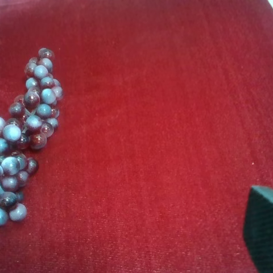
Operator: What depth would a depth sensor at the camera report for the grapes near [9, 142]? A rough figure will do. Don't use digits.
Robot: fifteen inches
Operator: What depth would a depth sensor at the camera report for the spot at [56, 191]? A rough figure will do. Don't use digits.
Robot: fifteen inches
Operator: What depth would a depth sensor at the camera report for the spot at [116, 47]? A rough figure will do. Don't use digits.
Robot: twenty inches
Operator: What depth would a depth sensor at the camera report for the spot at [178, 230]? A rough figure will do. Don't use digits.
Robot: thirteen inches
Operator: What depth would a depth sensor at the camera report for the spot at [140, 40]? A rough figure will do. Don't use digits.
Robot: twenty inches
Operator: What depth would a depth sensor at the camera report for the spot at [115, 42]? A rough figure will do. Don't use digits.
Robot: twenty inches
